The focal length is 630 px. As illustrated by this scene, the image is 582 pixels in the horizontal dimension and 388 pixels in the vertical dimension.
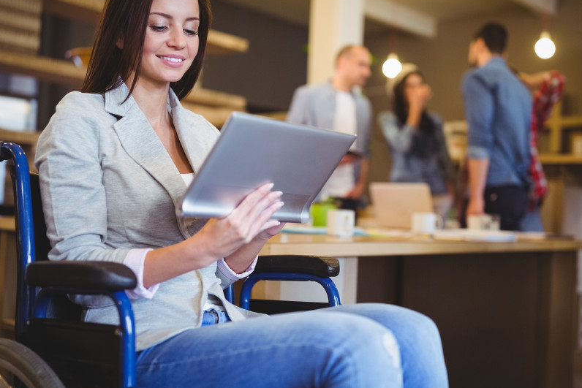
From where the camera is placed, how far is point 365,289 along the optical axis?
7.33 ft

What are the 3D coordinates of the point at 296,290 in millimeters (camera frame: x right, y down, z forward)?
(13, 226, 1482)

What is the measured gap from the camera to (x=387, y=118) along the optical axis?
360 cm

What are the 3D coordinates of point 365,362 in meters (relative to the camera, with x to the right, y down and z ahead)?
(0.09, 0.21, 0.80)

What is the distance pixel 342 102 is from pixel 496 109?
3.62 feet

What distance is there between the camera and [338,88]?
12.1 feet

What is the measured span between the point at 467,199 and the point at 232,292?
2.39 meters

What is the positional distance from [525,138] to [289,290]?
1684 millimetres

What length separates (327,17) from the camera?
180 inches

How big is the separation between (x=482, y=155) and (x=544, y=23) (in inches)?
211

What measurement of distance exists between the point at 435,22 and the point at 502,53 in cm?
575

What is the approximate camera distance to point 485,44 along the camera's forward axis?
287cm

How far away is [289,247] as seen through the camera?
1.36 m

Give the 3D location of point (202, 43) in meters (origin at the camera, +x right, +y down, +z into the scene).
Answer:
(-0.17, -0.29, 1.22)

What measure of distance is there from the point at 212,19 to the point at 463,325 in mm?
1751

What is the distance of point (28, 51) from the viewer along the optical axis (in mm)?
3554

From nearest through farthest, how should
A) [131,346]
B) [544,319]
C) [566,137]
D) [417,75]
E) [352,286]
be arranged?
1. [131,346]
2. [352,286]
3. [544,319]
4. [417,75]
5. [566,137]

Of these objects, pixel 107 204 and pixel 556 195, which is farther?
pixel 556 195

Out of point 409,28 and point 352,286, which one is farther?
point 409,28

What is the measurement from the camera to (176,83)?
1.27m

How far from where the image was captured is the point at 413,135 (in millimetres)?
3555

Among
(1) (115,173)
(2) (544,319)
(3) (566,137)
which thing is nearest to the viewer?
(1) (115,173)

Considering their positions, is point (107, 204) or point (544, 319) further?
point (544, 319)
